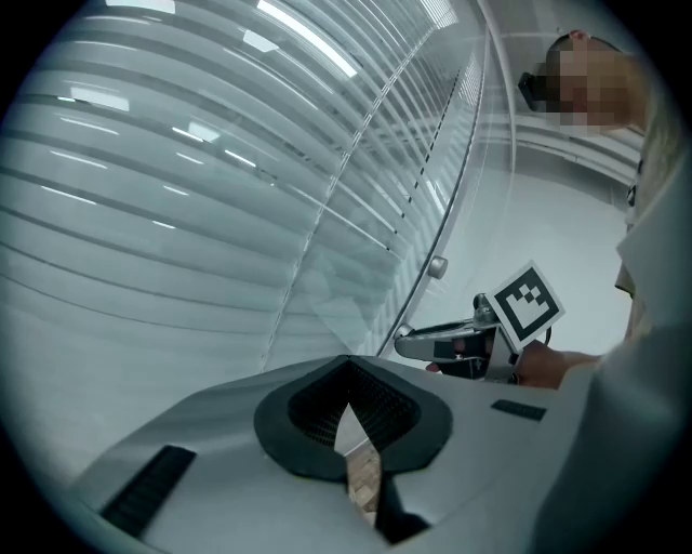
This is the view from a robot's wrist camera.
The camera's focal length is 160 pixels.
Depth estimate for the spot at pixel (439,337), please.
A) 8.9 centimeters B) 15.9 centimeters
B
